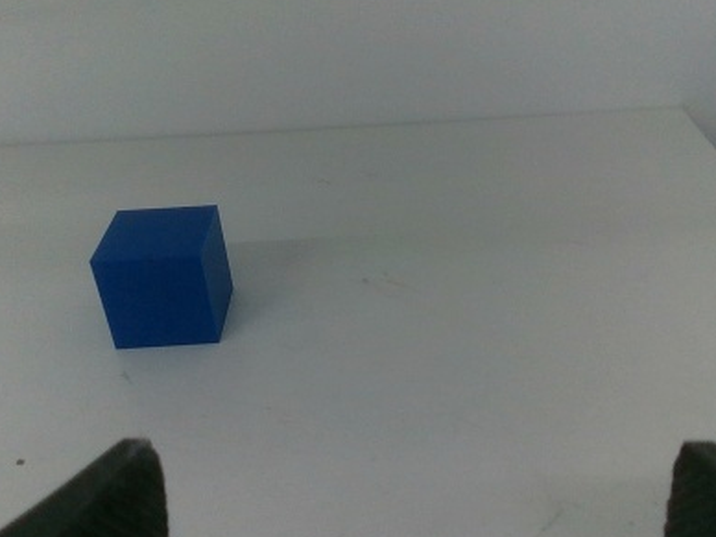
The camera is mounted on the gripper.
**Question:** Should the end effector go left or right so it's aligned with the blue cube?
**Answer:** left

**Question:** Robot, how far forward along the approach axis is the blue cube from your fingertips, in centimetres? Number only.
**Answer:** 26.2

